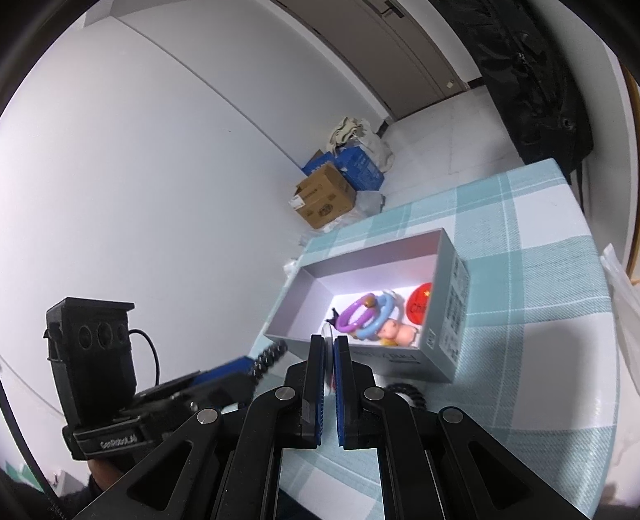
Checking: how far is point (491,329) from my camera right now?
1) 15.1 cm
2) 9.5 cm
1)
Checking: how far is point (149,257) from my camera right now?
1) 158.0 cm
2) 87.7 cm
2)
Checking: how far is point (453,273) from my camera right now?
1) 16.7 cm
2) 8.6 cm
1)
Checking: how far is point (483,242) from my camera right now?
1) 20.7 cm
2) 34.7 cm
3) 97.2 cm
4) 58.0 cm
1)
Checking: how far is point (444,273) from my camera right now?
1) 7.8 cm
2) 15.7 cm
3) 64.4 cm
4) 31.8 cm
2)
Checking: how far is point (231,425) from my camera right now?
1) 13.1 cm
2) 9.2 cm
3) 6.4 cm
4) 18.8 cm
3)
